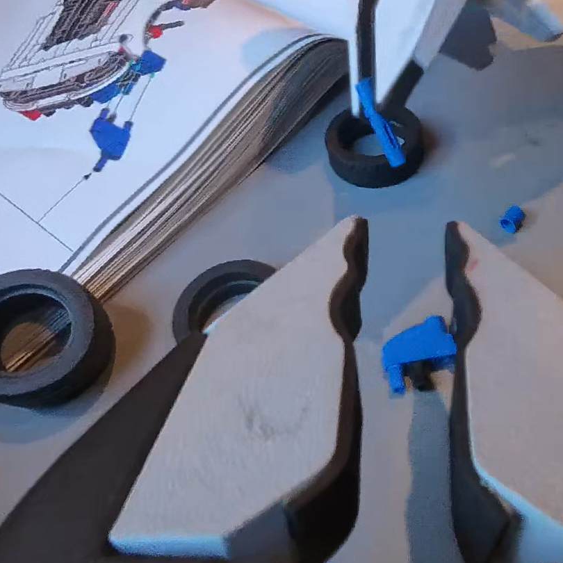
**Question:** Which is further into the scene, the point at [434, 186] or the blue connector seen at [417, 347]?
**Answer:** The point at [434, 186]

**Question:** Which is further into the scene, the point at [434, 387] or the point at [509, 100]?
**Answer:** The point at [509, 100]

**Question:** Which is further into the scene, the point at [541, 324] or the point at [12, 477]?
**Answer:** The point at [12, 477]

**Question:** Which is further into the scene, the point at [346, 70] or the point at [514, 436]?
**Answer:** The point at [346, 70]

